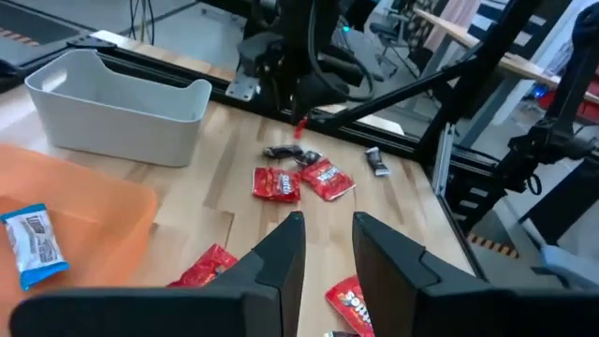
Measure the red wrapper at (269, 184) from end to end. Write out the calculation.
True size ≈ 7.0 cm
Edges: (253, 184), (299, 184)
Size in pixels = 299 - 253 = 46 px
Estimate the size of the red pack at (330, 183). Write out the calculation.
True size ≈ 7.1 cm
Edges: (313, 164), (341, 194)
Size in pixels = sqrt((341 - 313)^2 + (194 - 164)^2) = 41 px
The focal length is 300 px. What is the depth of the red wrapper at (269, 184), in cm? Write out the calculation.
Depth = focal length * true size / size in pixels = 300 * 7.0 / 46 = 45.7 cm
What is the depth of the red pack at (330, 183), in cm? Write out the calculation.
Depth = focal length * true size / size in pixels = 300 * 7.1 / 41 = 52.0 cm
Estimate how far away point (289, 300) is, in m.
0.069
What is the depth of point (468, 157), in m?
0.732
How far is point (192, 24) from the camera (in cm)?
343.2
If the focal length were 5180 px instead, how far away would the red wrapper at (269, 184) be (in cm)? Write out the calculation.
Depth = focal length * true size / size in pixels = 5180 * 7.0 / 46 = 788.3 cm
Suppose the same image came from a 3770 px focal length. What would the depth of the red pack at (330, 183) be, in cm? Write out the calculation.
Depth = focal length * true size / size in pixels = 3770 * 7.1 / 41 = 652.9 cm
